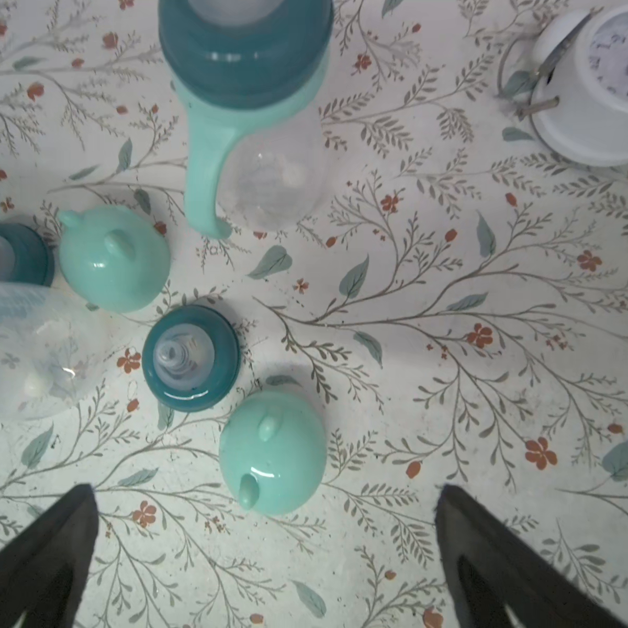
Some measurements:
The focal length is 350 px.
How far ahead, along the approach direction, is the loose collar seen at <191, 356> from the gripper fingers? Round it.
5 in.

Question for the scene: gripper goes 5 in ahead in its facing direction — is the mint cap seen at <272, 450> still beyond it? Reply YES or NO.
NO.

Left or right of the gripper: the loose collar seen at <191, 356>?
Left.

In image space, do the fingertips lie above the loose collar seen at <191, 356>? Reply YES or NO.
NO.

